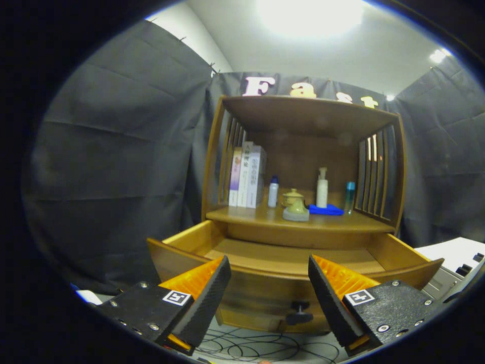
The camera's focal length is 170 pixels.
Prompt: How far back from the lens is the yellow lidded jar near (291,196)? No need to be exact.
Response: 59 centimeters

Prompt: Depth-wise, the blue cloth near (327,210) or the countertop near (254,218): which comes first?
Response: the countertop

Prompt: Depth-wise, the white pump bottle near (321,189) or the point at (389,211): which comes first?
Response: the point at (389,211)

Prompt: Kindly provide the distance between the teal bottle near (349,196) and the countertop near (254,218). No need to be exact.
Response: 41 centimeters

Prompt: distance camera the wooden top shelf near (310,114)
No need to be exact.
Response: 45 centimeters

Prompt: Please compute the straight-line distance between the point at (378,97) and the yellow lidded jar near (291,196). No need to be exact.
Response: 177 centimeters

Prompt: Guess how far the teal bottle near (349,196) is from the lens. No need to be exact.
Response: 55 centimeters

